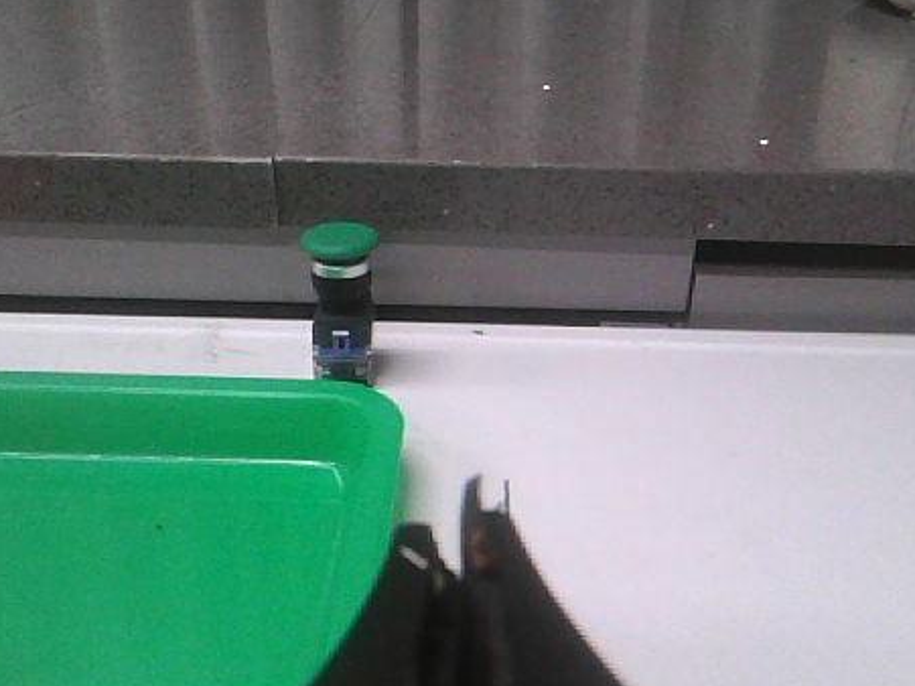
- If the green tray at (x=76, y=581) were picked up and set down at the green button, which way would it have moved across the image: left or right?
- Right.
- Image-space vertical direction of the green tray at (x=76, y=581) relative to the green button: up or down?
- Down.
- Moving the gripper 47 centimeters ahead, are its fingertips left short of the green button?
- No.
